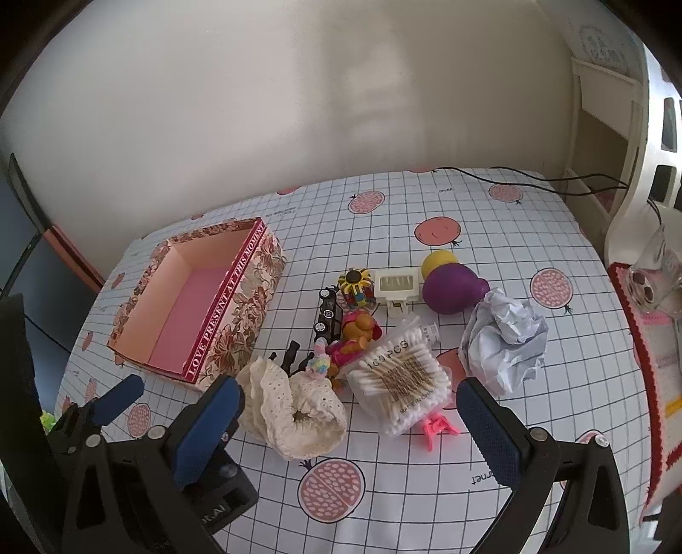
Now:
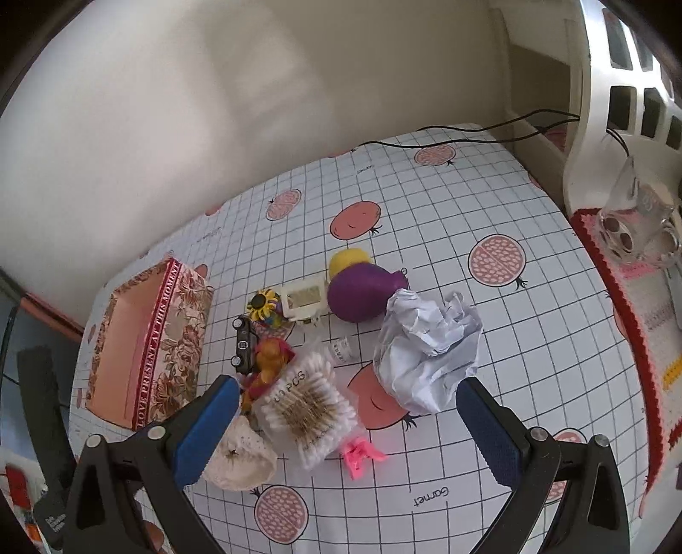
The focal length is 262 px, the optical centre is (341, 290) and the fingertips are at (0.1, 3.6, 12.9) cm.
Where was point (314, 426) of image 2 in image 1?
[413, 391]
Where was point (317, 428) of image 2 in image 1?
[415, 392]
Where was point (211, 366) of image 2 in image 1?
[275, 332]
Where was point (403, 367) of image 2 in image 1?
[489, 351]
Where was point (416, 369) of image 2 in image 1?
[499, 354]
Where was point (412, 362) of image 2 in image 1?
[494, 349]
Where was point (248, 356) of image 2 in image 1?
[332, 325]
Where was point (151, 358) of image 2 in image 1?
[221, 306]
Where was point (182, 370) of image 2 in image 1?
[245, 329]
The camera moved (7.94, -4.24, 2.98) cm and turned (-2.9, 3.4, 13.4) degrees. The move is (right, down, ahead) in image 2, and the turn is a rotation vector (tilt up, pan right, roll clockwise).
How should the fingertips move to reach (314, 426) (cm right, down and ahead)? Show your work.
Same point in image 1: (413, 391)
Lens distortion: too large to triangulate
Depth by eye ≈ 18.3 cm
Right of the camera ≈ -2.1 cm
Down from the camera ≈ 10.6 cm
From the fingertips = (right, down, depth) - fingertips = (-2.1, 10.6, 18.3) - (0.1, 3.6, 12.9) = (-2.2, 7.0, 5.4) cm
Between the fingers? no
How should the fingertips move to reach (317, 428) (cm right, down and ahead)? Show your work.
Same point in image 1: (415, 392)
Lens distortion: too large to triangulate
Depth by eye ≈ 18.1 cm
Right of the camera ≈ -1.9 cm
Down from the camera ≈ 10.6 cm
From the fingertips = (right, down, depth) - fingertips = (-1.9, 10.6, 18.1) - (0.1, 3.6, 12.9) = (-2.0, 7.0, 5.2) cm
Between the fingers? no
